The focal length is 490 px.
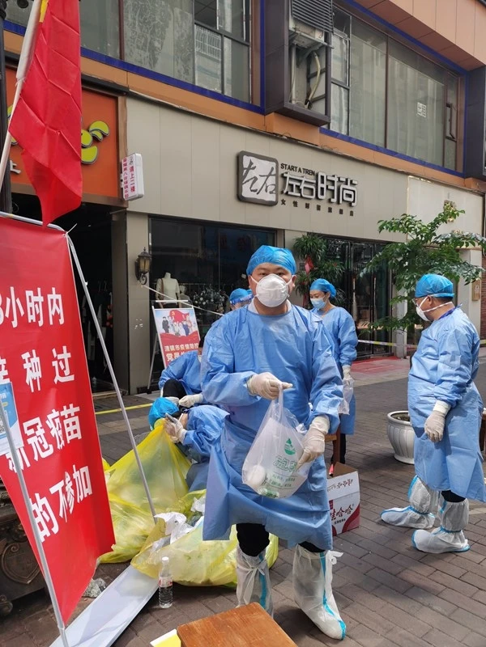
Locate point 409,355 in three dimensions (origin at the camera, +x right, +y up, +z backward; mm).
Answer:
(4541, -873, -13305)

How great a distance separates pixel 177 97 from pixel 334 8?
5.35 metres

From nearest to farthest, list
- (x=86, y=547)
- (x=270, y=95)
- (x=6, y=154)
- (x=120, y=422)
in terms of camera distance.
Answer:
1. (x=6, y=154)
2. (x=86, y=547)
3. (x=120, y=422)
4. (x=270, y=95)

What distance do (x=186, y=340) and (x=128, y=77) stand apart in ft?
14.8

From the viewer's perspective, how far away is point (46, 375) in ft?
7.00

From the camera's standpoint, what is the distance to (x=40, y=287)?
216cm

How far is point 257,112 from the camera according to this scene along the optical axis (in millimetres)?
10133

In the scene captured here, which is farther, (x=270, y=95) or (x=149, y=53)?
(x=270, y=95)

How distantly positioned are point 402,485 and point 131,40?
8.04m

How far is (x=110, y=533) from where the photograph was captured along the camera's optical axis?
244cm

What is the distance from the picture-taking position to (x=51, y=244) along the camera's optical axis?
2268 mm

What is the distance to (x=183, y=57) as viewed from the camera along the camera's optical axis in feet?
29.3

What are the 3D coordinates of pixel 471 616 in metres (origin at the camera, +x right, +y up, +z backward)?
(1.23, -1.58, -2.63)

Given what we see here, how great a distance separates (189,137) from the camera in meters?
8.75

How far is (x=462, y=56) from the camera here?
14.4 m

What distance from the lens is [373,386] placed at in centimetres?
943

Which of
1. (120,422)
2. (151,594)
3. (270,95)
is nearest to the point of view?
(151,594)

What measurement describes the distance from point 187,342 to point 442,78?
491 inches

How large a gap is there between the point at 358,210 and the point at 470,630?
35.1 feet

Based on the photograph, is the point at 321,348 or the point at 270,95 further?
the point at 270,95

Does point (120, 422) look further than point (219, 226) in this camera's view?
No

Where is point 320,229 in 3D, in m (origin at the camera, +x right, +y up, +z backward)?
(1.78, 2.17, -11.23)

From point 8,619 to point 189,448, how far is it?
65.8 inches
